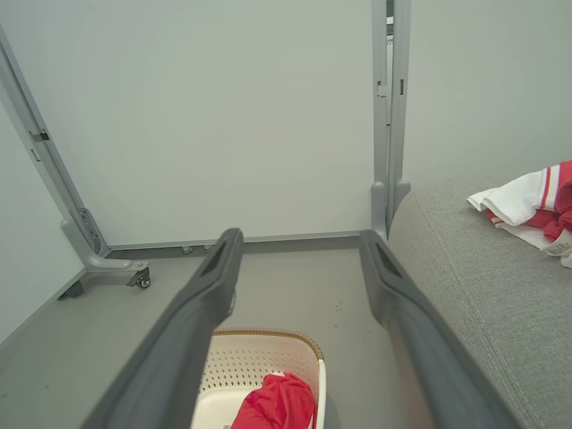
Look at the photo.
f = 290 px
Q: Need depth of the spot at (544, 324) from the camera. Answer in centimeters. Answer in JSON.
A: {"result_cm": 24.6}
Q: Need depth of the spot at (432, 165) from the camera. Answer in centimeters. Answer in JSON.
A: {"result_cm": 79.0}
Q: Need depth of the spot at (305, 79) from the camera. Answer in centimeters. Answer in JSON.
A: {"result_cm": 72.9}
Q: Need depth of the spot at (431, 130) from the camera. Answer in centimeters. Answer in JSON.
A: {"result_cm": 74.8}
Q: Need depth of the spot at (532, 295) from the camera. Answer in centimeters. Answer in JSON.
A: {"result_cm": 27.2}
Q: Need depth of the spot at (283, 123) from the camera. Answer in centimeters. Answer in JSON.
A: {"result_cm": 78.4}
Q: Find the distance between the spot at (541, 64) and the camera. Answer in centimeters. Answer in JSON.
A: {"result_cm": 64.7}
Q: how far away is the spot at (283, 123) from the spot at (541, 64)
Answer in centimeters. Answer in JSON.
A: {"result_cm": 62.7}
